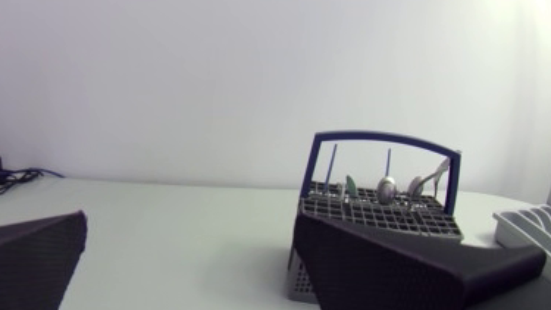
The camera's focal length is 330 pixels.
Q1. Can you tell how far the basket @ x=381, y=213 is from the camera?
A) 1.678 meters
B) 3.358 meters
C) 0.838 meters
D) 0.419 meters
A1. D

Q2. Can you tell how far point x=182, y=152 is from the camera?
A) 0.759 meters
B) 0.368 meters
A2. A

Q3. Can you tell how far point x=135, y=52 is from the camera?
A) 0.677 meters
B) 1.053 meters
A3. A

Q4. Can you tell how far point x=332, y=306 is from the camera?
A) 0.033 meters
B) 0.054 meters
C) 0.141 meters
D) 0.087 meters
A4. D

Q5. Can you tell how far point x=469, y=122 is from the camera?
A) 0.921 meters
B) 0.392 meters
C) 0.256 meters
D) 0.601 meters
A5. A

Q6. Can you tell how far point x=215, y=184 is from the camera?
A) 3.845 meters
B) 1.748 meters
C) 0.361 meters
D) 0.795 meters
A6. D

